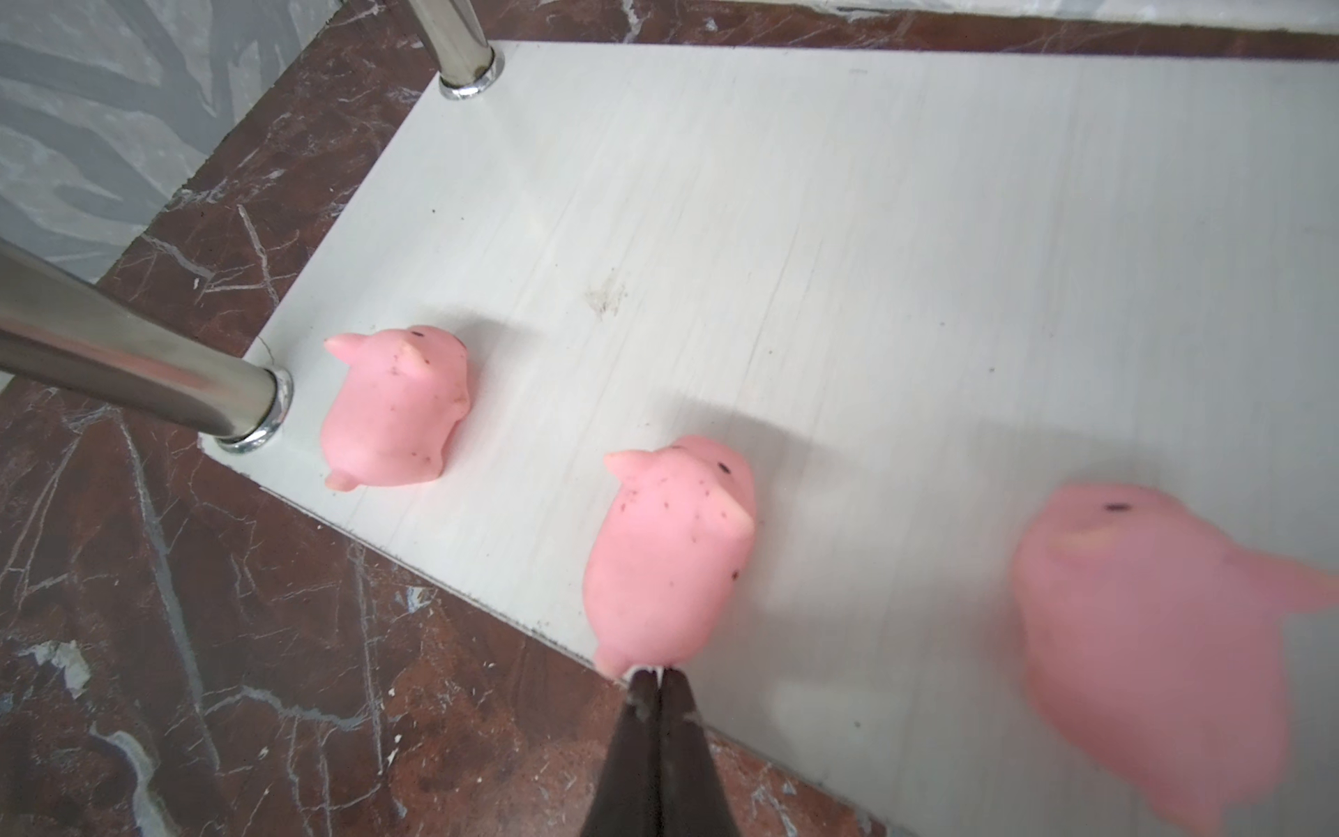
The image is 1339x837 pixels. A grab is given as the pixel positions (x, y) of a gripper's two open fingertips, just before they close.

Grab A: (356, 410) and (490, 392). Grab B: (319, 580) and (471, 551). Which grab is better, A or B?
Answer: A

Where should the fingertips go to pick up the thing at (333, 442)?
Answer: [[314, 469], [525, 362]]

